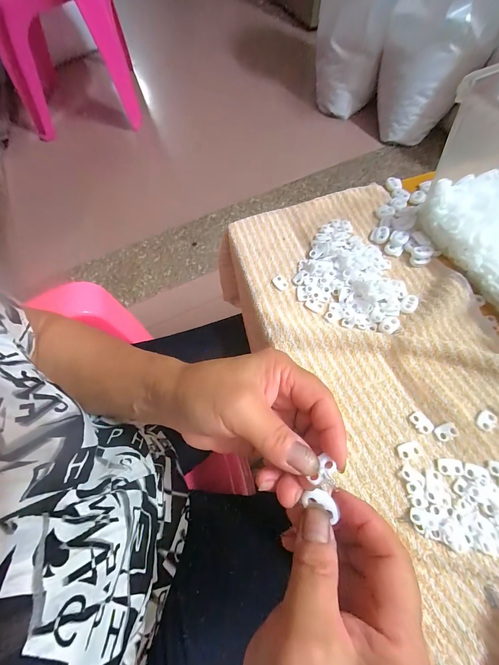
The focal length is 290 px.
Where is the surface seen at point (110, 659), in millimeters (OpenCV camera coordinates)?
(-75, 176, 154)

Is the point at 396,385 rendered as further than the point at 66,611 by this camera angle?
Yes

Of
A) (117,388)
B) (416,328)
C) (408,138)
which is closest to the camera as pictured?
(117,388)

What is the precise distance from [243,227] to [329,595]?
13.59 inches

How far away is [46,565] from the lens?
143 millimetres

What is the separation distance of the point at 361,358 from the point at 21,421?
10.48 inches

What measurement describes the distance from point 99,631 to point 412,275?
38.2cm

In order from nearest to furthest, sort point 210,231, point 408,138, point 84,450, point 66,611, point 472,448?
point 66,611, point 84,450, point 472,448, point 210,231, point 408,138

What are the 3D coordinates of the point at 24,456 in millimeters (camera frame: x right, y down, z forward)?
(-117, 64, 150)

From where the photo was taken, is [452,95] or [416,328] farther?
[452,95]

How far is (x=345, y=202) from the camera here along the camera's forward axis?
0.368 meters

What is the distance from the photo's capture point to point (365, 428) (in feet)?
0.837

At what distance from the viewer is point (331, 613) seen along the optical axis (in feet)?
0.421

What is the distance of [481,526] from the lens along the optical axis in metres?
0.215

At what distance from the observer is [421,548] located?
210mm

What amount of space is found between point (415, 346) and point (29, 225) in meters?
2.235

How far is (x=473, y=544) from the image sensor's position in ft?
0.694

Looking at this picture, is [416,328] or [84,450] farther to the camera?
[416,328]

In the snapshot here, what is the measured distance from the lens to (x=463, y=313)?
0.292 m

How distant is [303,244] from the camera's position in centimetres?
34.8

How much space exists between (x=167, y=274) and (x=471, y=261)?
856mm

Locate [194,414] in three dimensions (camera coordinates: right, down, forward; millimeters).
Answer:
(-32, 48, 169)

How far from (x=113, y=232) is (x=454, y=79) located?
6.416 feet
